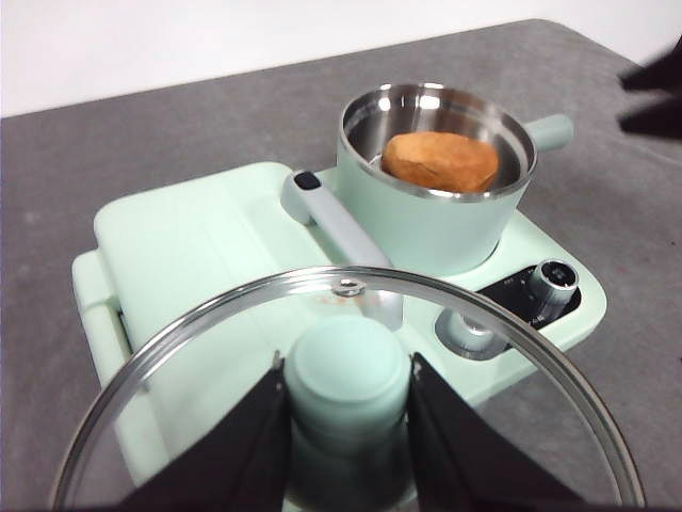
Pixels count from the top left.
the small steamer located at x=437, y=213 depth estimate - 343 mm
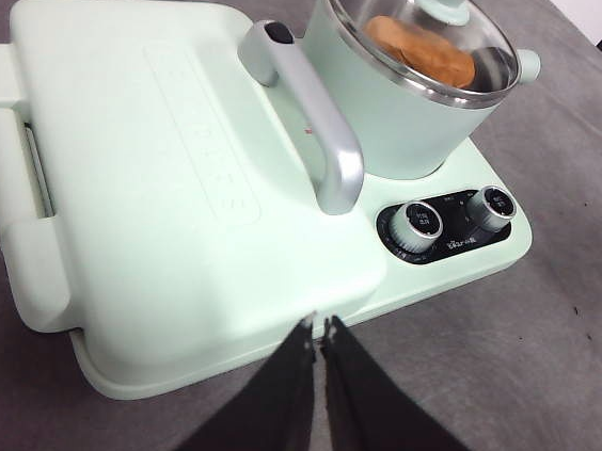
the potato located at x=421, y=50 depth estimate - 344 mm
